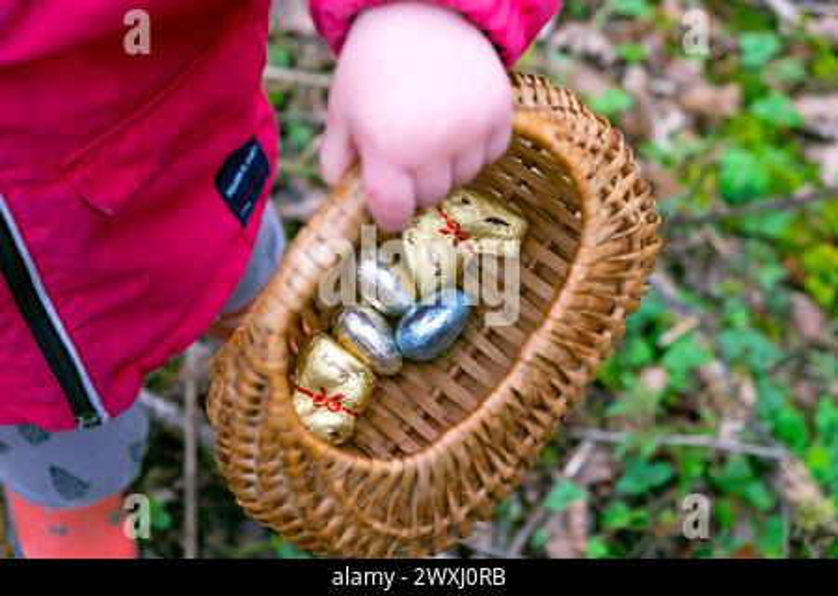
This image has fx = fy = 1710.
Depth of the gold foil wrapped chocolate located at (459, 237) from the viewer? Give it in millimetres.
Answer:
720
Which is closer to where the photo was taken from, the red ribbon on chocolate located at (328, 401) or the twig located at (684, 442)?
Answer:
red ribbon on chocolate
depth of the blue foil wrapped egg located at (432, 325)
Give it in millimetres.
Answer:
711
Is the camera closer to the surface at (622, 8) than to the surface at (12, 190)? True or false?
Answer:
false
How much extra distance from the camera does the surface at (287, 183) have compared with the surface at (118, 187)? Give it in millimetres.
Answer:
348
